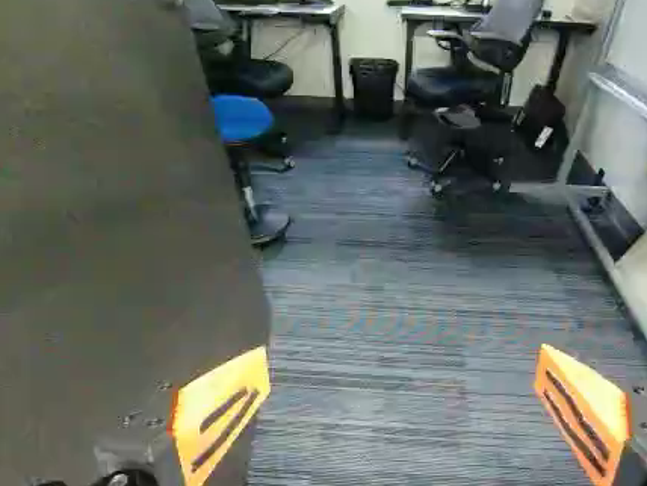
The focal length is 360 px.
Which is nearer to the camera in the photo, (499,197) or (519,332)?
(519,332)

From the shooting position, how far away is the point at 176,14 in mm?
751

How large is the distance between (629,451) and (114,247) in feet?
1.718

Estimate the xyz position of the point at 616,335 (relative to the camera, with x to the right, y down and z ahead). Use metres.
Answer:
(1.064, 0.334, 1.115)

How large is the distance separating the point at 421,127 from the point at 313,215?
1.431 metres

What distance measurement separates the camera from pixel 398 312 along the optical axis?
134.1 centimetres

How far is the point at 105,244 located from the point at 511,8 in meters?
2.046

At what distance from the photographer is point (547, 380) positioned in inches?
5.89

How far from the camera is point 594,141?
198.0cm

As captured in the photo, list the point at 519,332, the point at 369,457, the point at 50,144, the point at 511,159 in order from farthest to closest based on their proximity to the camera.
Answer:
the point at 511,159 > the point at 519,332 > the point at 369,457 > the point at 50,144

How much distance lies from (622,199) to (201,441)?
2213 mm

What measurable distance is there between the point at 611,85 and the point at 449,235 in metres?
0.898

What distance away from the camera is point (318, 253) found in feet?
5.497

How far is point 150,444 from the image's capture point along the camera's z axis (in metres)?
0.121

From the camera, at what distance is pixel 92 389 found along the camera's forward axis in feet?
1.382

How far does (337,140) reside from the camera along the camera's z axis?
270.9cm

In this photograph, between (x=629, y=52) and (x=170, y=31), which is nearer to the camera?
(x=170, y=31)

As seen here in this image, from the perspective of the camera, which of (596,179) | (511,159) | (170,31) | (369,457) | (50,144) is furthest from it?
(511,159)

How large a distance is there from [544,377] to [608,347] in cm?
132.7

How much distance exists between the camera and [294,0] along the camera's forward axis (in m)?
2.824

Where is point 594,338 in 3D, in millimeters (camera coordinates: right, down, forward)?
(978, 342, 1120)

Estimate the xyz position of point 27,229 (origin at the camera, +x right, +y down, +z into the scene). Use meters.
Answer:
(-0.246, -0.009, 0.360)
